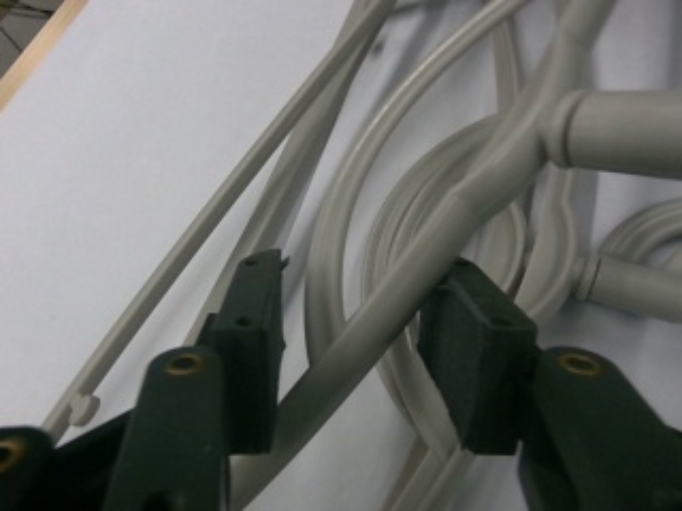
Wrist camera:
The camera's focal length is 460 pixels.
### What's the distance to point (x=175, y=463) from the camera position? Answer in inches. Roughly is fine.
roughly 2 inches

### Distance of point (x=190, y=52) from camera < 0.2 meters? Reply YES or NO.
NO

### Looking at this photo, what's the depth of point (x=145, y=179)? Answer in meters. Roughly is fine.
roughly 0.25 meters

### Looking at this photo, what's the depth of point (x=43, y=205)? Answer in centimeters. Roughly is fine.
roughly 27 centimeters

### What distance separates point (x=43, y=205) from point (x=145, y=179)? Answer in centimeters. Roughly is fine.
roughly 7 centimeters

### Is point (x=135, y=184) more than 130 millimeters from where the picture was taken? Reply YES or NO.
YES

